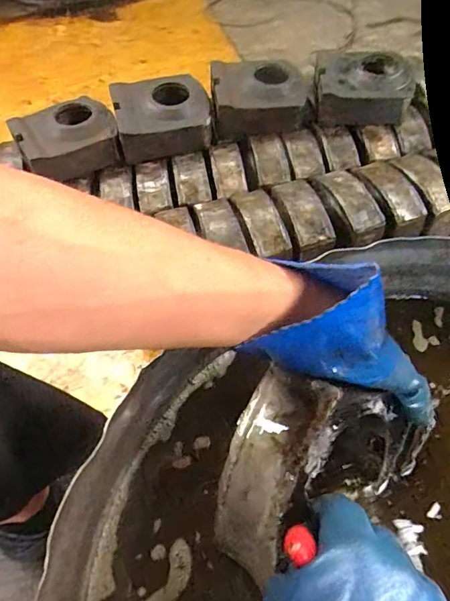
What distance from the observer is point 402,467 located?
0.41m

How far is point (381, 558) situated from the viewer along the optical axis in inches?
8.99

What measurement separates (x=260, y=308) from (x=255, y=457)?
0.12 m

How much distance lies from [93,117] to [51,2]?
1.41 metres

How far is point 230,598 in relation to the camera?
14.02 inches

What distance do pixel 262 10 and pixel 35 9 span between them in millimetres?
984

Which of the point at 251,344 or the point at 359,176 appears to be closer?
the point at 251,344

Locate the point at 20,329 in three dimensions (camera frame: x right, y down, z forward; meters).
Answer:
(-0.098, 0.014, 0.219)

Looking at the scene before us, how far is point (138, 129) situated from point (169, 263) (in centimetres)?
73.5

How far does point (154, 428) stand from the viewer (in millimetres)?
435

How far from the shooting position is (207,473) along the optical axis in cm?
41.5

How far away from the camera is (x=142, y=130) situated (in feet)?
2.94

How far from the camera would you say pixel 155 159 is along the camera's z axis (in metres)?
0.93

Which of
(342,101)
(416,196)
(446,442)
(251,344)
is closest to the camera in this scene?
(251,344)

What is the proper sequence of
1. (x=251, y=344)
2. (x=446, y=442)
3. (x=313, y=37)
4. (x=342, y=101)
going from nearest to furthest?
(x=251, y=344) < (x=446, y=442) < (x=342, y=101) < (x=313, y=37)

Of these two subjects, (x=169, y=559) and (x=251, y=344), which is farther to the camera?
(x=169, y=559)

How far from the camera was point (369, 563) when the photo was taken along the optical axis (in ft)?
0.74

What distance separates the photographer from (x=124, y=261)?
8.91 inches

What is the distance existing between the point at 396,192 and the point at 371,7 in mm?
1221

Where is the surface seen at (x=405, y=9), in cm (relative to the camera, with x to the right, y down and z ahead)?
(64.9, -104.4, 164.3)

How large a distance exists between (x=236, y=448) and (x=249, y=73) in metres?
0.83

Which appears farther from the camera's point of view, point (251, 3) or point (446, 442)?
point (251, 3)

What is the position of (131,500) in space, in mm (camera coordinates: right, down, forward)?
(-83, 177, 407)
